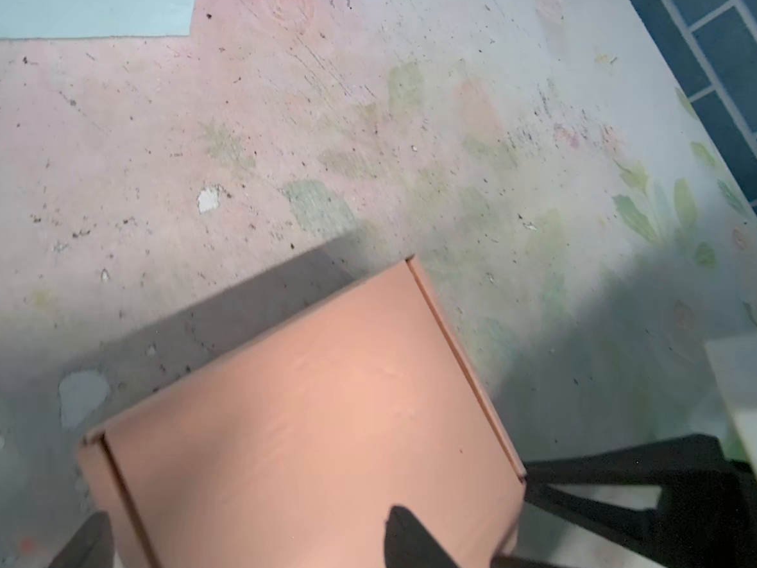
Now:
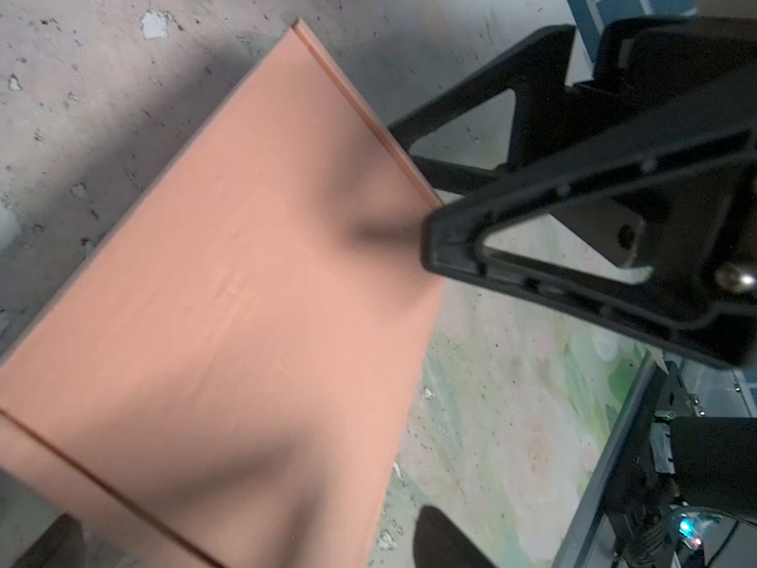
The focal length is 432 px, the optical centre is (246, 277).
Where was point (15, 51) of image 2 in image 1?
[105, 250]
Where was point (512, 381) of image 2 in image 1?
hidden
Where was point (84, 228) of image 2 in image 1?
[155, 380]
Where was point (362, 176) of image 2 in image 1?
moved
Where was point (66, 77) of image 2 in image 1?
[141, 261]
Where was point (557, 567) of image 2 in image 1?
out of view
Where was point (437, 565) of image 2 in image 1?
on the gripper
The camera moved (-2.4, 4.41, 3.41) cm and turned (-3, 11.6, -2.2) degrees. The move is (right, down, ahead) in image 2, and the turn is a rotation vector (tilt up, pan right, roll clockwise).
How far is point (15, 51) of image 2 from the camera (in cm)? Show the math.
Match in image 1: (105, 250)
Lens distortion: small, but non-square pixels can throw off triangulation
Depth by eye ≈ 13.9 cm
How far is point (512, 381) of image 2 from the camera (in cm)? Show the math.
Match in image 1: hidden, so can't triangulate
Depth by eye ≈ 25.9 cm
